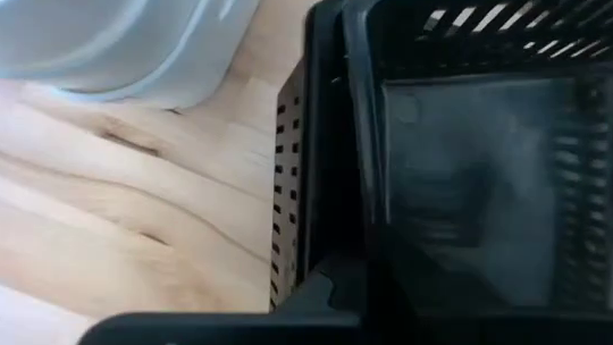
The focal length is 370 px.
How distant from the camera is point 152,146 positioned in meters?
0.172

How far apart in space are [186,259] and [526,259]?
0.158 metres

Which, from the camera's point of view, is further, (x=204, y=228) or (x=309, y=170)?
(x=204, y=228)

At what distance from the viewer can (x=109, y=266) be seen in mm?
171

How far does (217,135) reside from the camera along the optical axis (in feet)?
0.568

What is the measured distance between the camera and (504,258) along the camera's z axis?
0.163 meters

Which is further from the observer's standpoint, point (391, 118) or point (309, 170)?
point (391, 118)

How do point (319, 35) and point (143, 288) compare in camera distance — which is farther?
point (143, 288)

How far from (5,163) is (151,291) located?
0.086 meters

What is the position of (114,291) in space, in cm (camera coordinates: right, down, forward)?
(-8.8, 5.5, 17.2)

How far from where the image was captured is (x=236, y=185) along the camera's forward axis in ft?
0.571

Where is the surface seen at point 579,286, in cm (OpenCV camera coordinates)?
(12.5, 5.2, 15.9)

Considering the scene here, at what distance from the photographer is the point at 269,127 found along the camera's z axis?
174 mm

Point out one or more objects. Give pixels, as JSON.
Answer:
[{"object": "black mesh basket", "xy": [494, 174]}]

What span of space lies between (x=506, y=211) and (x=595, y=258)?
45 millimetres

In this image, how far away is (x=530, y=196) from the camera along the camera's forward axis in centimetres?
16.3

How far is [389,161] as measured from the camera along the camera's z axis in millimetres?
162

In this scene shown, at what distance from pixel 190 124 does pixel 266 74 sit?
0.042 m
